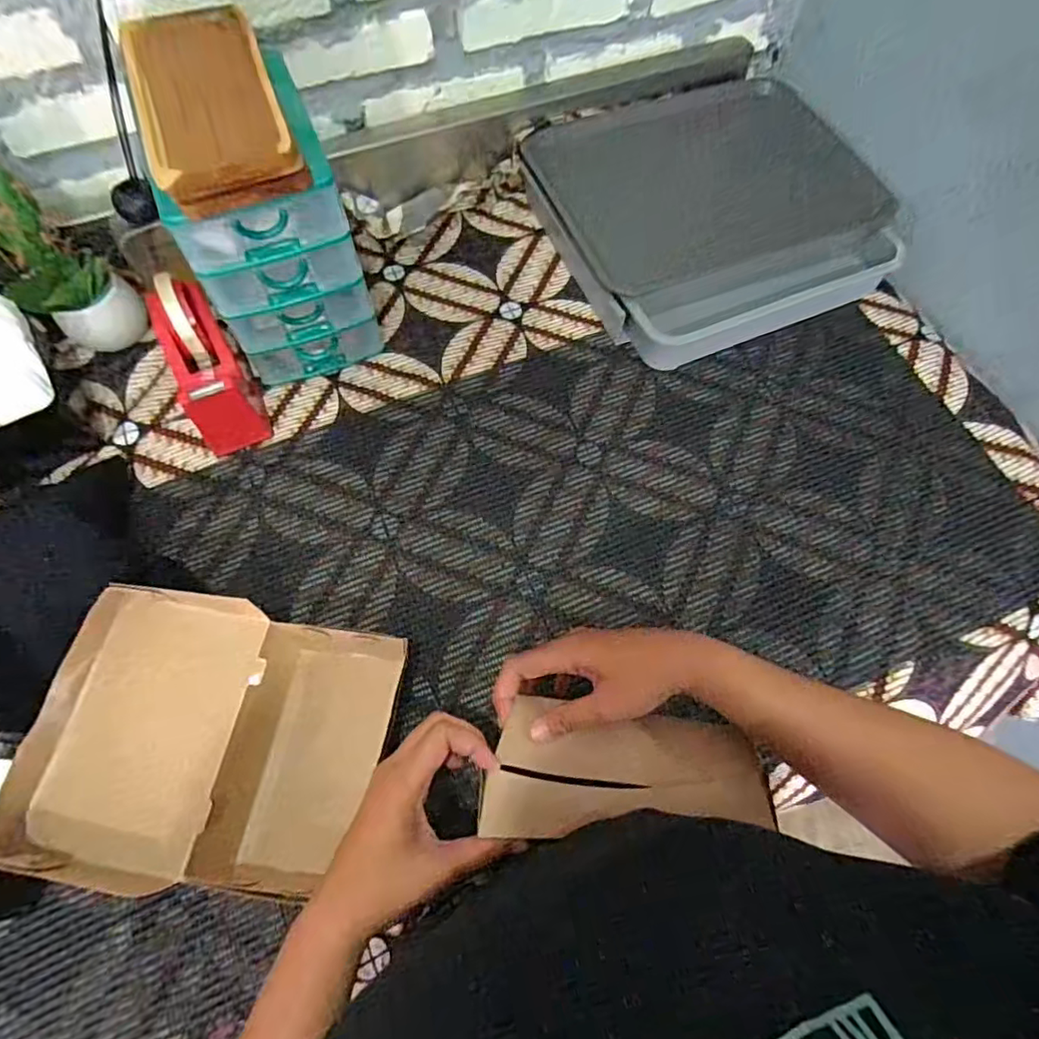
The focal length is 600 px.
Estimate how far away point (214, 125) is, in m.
0.441
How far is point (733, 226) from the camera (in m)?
0.660
